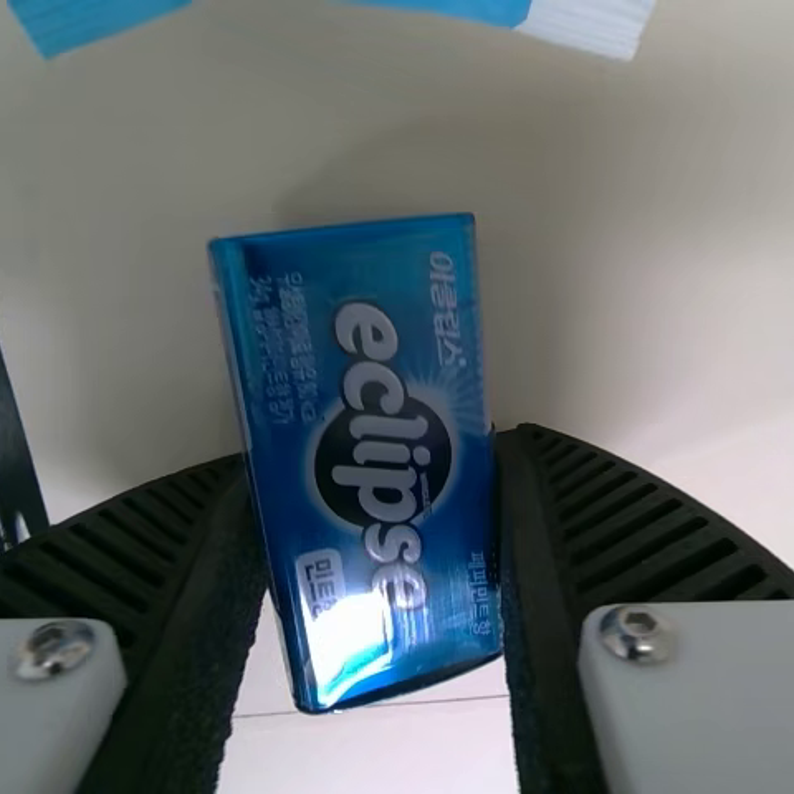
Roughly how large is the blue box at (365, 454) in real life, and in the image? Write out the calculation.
Actual size ≈ 7.2 cm
Endpoints: (340, 227), (392, 694)
Size in pixels = √((392 − 340)² + (694 − 227)²) = 470 px
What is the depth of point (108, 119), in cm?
10.2
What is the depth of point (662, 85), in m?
0.109
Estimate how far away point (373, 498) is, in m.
0.096
